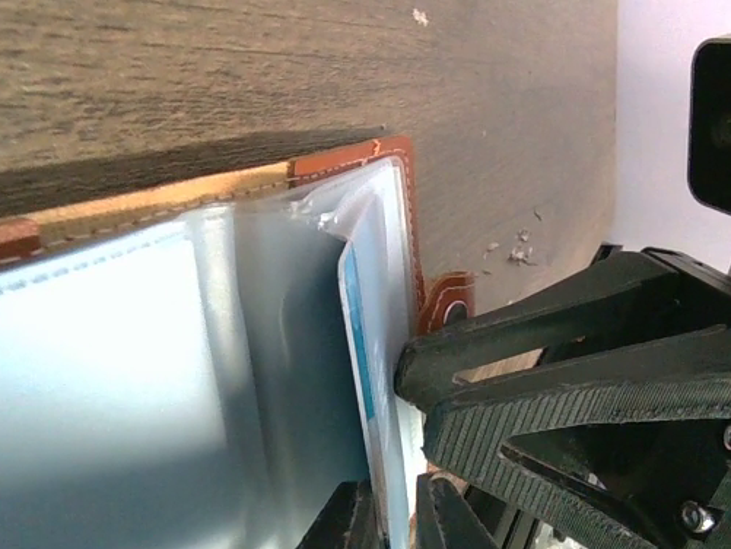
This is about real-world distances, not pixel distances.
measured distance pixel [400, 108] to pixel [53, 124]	9.6 cm.
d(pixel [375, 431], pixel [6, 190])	6.7 cm.
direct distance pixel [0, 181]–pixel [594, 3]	45.7 cm.
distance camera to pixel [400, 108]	15.0 cm.
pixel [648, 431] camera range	13.5 cm.
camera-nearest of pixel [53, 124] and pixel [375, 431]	Pixel [53, 124].
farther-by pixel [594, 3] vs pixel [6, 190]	35.8 cm.
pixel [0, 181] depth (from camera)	6.5 cm.
